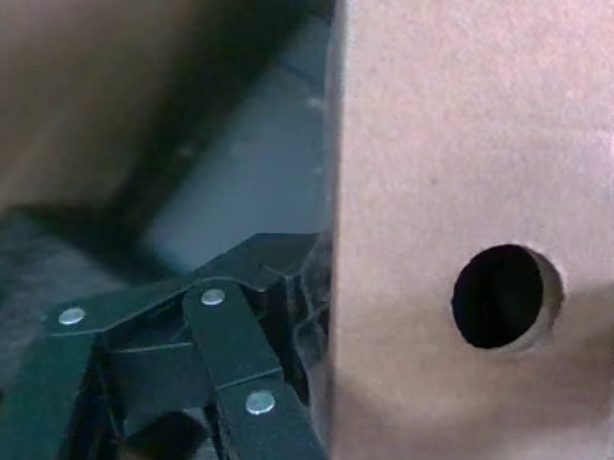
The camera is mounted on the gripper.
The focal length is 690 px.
Q1. What's the distance to pixel (165, 175) from the camera position? Use a full sentence.
A1. Looking through the camera, pixel (165, 175) is about 17.4 inches away.

Q2. From where this photo was taken, how far away is pixel (227, 67)? Use a full sentence.
A2. The distance from the camera to pixel (227, 67) is 17.2 inches.

Q3. What is the distance between the camera and pixel (226, 178)? Use a full sentence.
A3. The estimated depth of pixel (226, 178) from the camera is 17.5 inches.

Q4. How far away from the viewer does pixel (295, 83) sit? Use a full sentence.
A4. The camera sees pixel (295, 83) at a depth of 17.3 inches.

Q5. For this image, determine the depth of pixel (148, 219). Use a full sentence.
A5. The depth of pixel (148, 219) is 17.5 inches.

Q6. Estimate the distance from the camera to pixel (205, 132). Use a full sentence.
A6. The depth of pixel (205, 132) is 17.4 inches.

Q7. What's the depth to pixel (241, 162)? Use a full sentence.
A7. The camera sees pixel (241, 162) at a depth of 17.5 inches.

Q8. What distance separates pixel (295, 83) from pixel (226, 178)? Use a full sentence.
A8. Measured in 3D, the distance from pixel (295, 83) to pixel (226, 178) is 2.9 inches.

